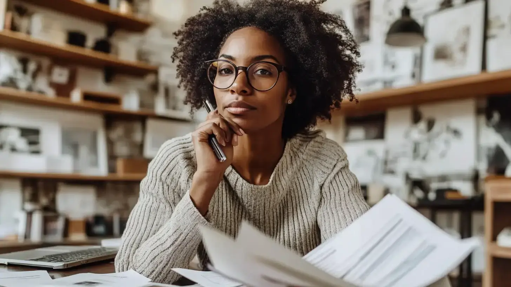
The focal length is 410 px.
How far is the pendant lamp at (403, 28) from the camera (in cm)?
206.6
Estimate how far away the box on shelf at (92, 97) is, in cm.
271.7
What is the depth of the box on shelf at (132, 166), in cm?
286.7
